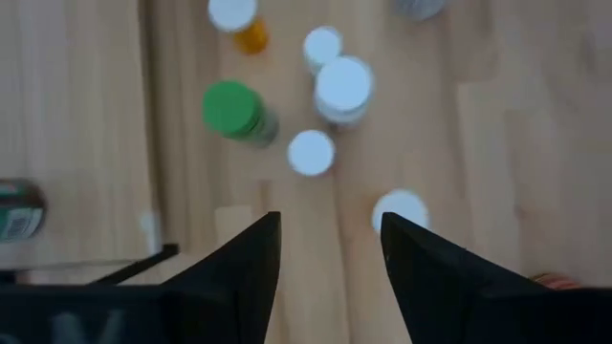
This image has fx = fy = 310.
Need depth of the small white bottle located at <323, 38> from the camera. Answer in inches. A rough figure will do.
It's roughly 11 in from the lens.
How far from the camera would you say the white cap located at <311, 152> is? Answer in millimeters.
Close to 263 mm.
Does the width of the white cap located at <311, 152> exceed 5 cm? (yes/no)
No
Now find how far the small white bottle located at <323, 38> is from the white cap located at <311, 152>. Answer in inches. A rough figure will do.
Just about 4 in.
